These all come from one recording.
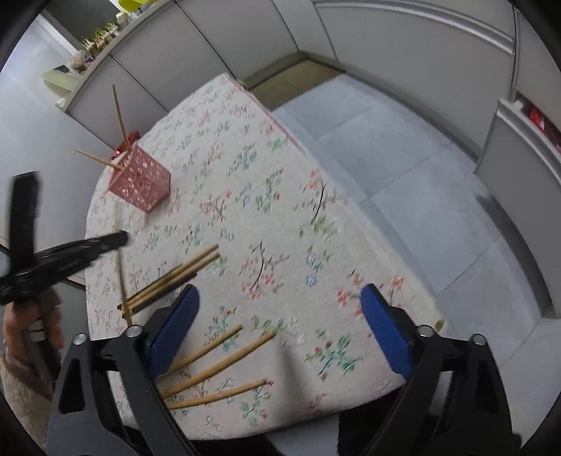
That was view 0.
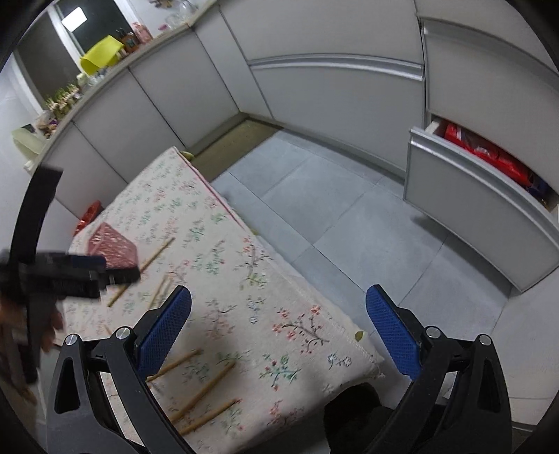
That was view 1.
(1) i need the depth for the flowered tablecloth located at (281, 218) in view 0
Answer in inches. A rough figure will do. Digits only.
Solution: 8
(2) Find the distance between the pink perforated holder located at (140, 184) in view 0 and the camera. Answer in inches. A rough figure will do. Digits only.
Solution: 12
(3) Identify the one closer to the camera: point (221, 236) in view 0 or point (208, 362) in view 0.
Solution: point (208, 362) in view 0
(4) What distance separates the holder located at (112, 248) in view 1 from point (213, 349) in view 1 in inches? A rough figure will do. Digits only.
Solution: 11
